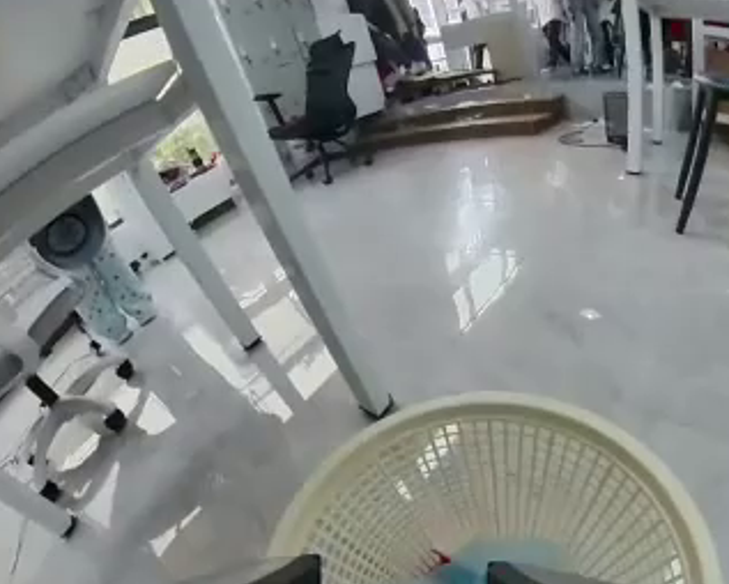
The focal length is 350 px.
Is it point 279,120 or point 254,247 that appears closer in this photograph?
point 254,247

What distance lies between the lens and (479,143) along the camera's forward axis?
2357mm

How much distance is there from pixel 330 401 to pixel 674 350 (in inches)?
27.52

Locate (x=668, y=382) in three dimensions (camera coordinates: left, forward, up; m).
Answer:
(-0.518, 0.454, -0.123)

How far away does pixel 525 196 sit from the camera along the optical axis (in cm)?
132.1

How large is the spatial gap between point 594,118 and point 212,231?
9.954 feet

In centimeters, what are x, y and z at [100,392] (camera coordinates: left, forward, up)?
(111.3, 125.3, -34.3)

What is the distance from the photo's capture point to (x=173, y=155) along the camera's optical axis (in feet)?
10.419

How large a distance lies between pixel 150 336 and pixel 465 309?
139.8cm

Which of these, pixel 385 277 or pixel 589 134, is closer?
pixel 385 277

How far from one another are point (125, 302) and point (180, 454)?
3.861ft

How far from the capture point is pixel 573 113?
2441 millimetres

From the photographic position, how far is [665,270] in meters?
0.696

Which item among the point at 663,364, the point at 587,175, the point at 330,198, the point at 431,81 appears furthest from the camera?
the point at 431,81

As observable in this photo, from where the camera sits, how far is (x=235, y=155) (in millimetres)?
390

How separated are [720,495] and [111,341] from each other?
219.9cm

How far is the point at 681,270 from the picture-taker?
680mm

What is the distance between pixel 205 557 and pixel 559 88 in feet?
11.343

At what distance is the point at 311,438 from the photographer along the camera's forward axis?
2.095 feet

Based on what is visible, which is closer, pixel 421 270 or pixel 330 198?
pixel 421 270

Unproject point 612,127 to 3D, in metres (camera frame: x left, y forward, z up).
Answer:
(-1.357, 1.732, 1.033)

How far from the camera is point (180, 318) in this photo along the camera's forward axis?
149.8 centimetres

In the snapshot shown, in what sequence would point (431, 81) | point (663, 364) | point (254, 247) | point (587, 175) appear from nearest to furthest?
point (663, 364), point (587, 175), point (254, 247), point (431, 81)
